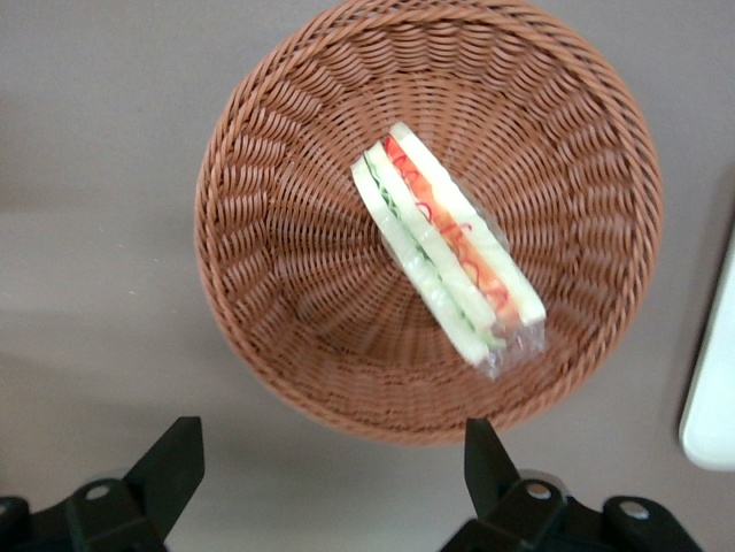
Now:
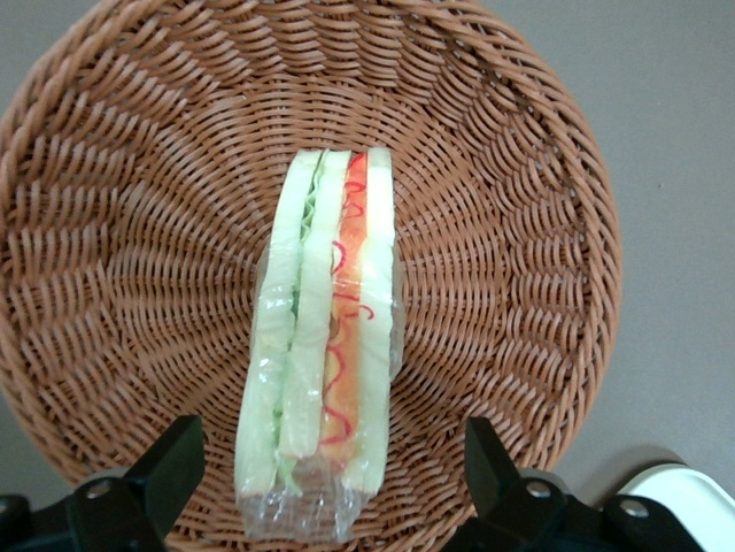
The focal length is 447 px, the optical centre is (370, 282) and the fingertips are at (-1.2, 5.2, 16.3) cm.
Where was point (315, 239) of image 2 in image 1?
[405, 211]
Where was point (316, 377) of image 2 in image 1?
[467, 282]
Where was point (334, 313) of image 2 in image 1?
[449, 242]
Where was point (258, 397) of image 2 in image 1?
[446, 313]
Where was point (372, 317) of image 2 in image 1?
[471, 227]
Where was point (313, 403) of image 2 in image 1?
[476, 296]
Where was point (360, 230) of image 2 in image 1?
[425, 185]
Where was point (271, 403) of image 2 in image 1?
[454, 311]
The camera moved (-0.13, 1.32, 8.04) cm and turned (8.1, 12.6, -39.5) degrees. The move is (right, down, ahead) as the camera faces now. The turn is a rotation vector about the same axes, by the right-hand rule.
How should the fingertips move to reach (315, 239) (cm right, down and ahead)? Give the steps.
Same point in image 1: (405, 211)
Lens distortion: small
Corrected for the turn = (405, 211) rotated by (-8.1, -12.6, 39.5) degrees = (330, 276)
Parallax in y = 276 - 239 = 37 px
Pixels from centre = 276 - 282 = -6 px
Depth = (focal length * move down - pixels from centre * move ahead) / parallax = (447 * 1.32 - (-6) * 8.04) / 37 = (590.04 - (-48.24)) / 37 = 638.28 / 37 = 17.3 cm
Right of the camera = (x - centre x) * depth / focal length = (315 - 370) * 17.3 / 447 = -2.1 cm
Down from the camera = (y - centre y) * depth / focal length = (239 - 282) * 17.3 / 447 = -1.7 cm
From the fingertips = (right, down, depth) - fingertips = (-2.1, -1.7, 17.3) - (-1.2, 5.2, 16.3) = (-0.9, -6.9, 1.0) cm
Is that point where the fingertips would close? no
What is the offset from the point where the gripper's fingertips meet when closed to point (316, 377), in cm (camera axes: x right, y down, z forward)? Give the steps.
Same point in image 1: (467, 282)
Lens distortion: small
Corrected for the turn = (467, 282) rotated by (-8.1, -12.6, 39.5) degrees = (332, 370)
Parallax in x = 332 - 316 = 16 px
Pixels from centre = 332 - 370 = -38 px
Depth = (focal length * move right - pixels from centre * move ahead) / parallax = (447 * (-0.13) - (-38) * 8.04) / 16 = (-58.11 - (-305.52)) / 16 = 247.41 / 16 = 15.5 cm
Right of the camera = (x - centre x) * depth / focal length = (316 - 370) * 15.5 / 447 = -1.9 cm
Down from the camera = (y - centre y) * depth / focal length = (377 - 282) * 15.5 / 447 = 3.3 cm
From the fingertips = (right, down, depth) - fingertips = (-1.9, 3.3, 15.5) - (-1.2, 5.2, 16.3) = (-0.7, -1.9, -0.8) cm
Is that point where the fingertips would close? no
